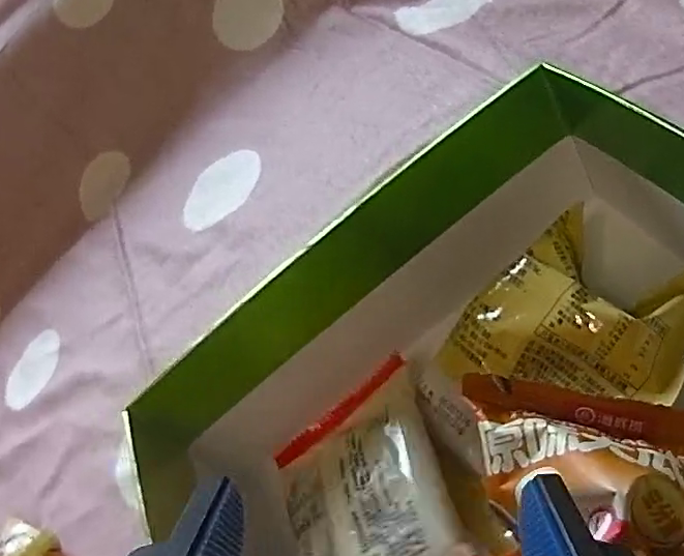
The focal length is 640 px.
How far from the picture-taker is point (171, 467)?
0.22 metres

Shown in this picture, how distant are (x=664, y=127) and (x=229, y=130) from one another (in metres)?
0.36

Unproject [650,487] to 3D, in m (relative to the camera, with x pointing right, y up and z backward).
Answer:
(0.070, -0.047, -0.128)

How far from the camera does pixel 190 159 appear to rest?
48.0 centimetres

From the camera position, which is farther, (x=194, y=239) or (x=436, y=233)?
(x=194, y=239)

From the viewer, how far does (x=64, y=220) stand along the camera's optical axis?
56.4 centimetres

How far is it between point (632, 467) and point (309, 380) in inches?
5.54

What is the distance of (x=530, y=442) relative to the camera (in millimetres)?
150

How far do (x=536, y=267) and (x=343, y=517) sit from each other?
0.11 m

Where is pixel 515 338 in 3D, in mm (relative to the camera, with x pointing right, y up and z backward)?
(56, -19, -200)

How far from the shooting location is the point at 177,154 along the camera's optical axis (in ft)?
1.64

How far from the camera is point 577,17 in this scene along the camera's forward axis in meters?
0.34

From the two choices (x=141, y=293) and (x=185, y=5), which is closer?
(x=141, y=293)

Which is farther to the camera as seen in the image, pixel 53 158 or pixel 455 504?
pixel 53 158

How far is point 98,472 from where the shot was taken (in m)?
0.33

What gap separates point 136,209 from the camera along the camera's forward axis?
1.615ft

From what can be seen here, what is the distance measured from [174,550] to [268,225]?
28.7cm

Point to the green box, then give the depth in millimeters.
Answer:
(327,247), 222 millimeters
